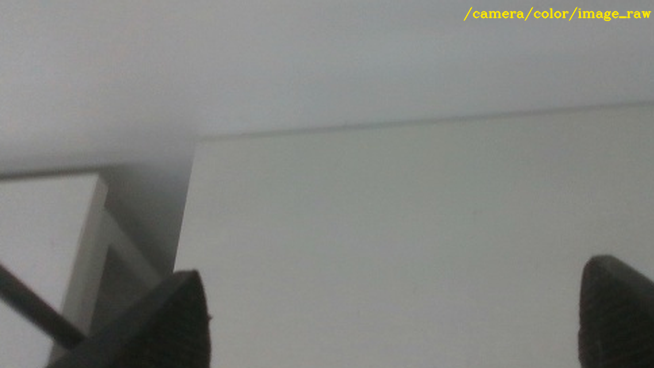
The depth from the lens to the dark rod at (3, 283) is 42 cm.
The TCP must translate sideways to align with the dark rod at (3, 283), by 26 cm to the left.
